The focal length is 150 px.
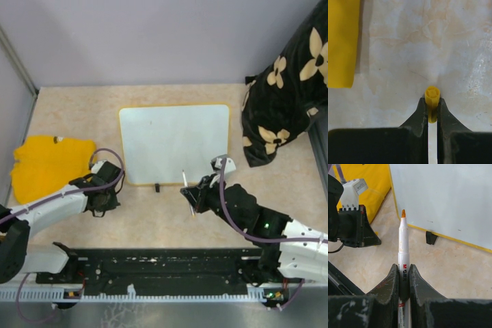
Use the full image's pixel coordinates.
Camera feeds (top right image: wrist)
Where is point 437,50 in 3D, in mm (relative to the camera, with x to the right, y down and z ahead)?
(25, -29, 131)

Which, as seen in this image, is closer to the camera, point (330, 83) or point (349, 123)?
point (330, 83)

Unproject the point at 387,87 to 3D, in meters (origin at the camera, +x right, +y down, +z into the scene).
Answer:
(-0.022, 0.006, 0.152)

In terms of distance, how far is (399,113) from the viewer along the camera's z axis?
6.40 inches

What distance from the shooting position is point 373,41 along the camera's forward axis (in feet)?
0.44

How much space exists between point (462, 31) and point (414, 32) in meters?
0.04

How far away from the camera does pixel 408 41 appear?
0.13 metres

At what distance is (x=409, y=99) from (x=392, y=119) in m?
0.03

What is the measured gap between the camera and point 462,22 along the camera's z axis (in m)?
0.12

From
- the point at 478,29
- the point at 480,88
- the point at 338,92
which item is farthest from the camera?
the point at 338,92

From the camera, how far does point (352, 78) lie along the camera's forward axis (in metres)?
0.13

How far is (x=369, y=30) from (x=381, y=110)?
0.08 m

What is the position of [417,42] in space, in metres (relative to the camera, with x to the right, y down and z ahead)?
(0.006, -0.035, 0.130)

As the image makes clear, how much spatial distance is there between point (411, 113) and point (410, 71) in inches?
1.86

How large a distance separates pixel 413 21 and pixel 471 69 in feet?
0.22

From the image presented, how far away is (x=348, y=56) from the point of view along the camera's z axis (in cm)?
12.3

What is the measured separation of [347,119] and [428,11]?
0.458 feet

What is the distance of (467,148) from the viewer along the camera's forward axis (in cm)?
3.9

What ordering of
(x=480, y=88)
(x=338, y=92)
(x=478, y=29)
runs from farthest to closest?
(x=338, y=92) > (x=480, y=88) > (x=478, y=29)

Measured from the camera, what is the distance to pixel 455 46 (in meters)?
0.13

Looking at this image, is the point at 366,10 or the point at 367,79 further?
the point at 367,79

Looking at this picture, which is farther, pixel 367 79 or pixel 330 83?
pixel 367 79

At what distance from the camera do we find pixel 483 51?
12.5 cm
